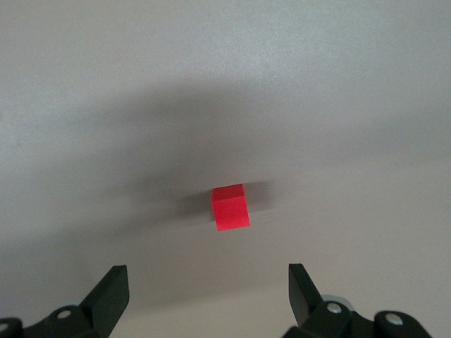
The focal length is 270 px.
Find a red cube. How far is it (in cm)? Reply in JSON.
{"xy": [229, 204], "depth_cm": 27.9}
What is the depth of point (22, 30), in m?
0.257
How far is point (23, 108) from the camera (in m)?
0.280
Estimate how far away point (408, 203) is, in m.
0.314
